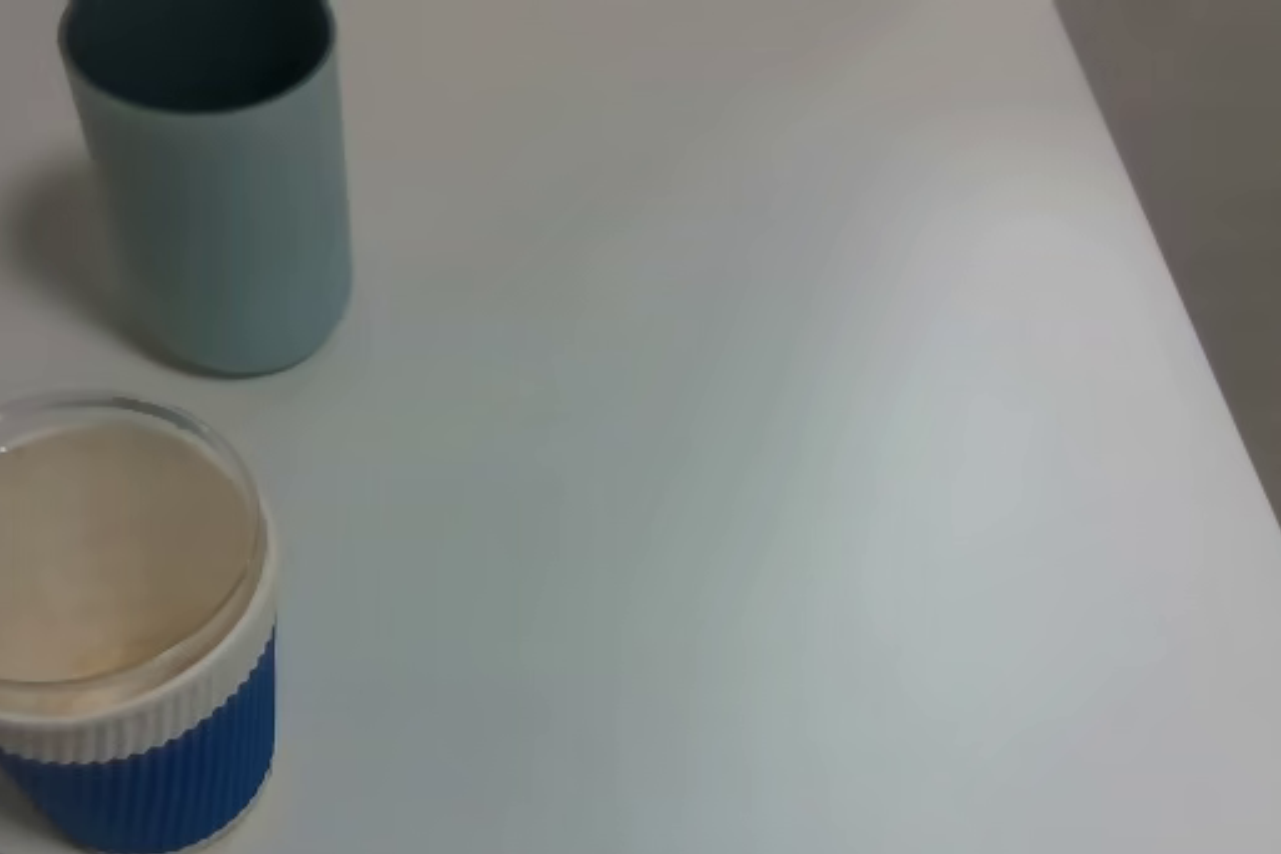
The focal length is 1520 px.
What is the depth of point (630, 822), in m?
0.377
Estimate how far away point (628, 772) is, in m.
0.386
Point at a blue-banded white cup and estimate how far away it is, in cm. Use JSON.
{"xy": [91, 638], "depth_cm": 33.5}
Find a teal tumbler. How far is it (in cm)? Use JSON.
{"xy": [213, 178], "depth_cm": 38.1}
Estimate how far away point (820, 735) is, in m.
0.400
